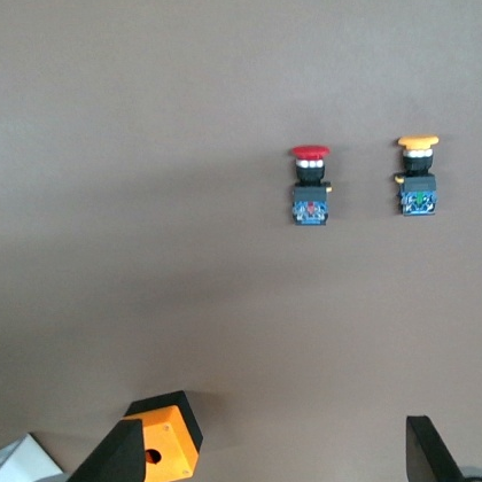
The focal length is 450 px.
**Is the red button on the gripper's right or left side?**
I'd say right.

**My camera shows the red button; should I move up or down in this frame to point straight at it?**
Up, in its own frame.

